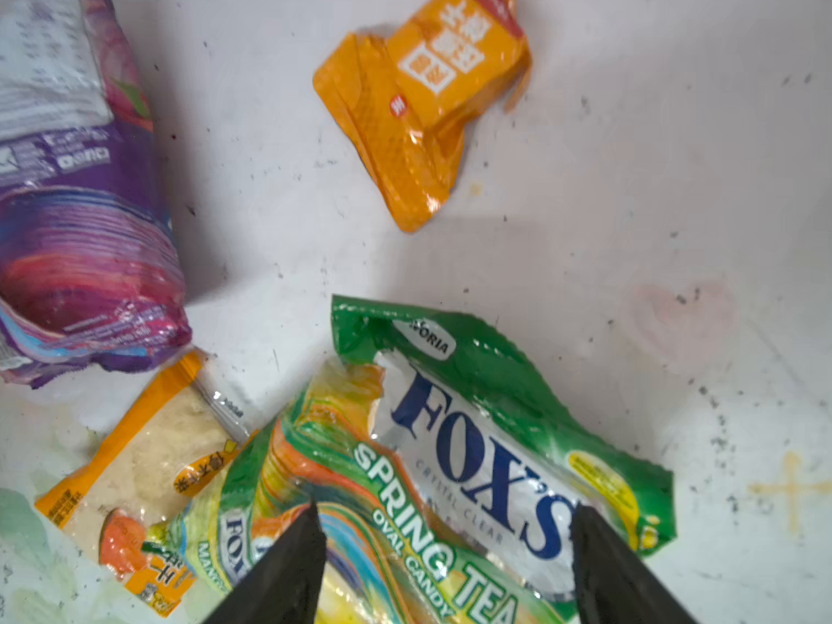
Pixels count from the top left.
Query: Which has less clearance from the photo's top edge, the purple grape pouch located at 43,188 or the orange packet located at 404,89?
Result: the orange packet
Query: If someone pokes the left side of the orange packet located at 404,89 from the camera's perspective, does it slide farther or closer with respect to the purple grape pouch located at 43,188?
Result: farther
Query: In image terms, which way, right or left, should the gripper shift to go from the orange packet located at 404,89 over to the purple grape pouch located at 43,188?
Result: left
